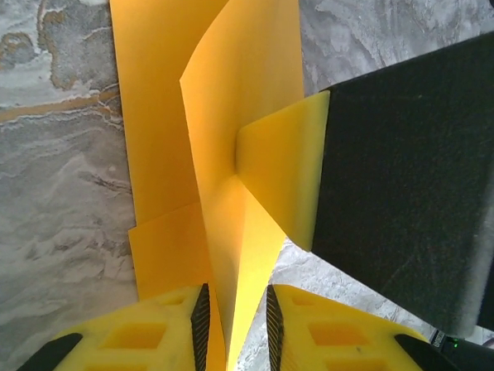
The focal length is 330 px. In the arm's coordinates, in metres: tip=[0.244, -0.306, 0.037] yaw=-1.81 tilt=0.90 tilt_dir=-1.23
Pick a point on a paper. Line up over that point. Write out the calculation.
Paper: at (163, 105)
Going straight down, the gripper lands at: (187, 284)
Offset right in the image ≈ -0.010 m
Offset up in the image ≈ 0.058 m
Image right, in the arm's axes = (cos(yaw), sin(yaw)) = (cos(-1.81), sin(-1.81)) = (-0.237, -0.972)
Image up, in the arm's axes = (-sin(yaw), cos(yaw)) = (0.972, -0.237)
Move = offset right * image right + offset up * image up = -0.010 * (-0.237, -0.972) + 0.058 * (0.972, -0.237) = (0.059, -0.004) m
New position = tip + move = (0.244, -0.306) + (0.059, -0.004) = (0.303, -0.310) m
Distance to move = sqrt(0.059^2 + (-0.004)^2) = 0.059 m
Lined up before the move (within 0.02 m)? 0.059 >= 0.02, so no
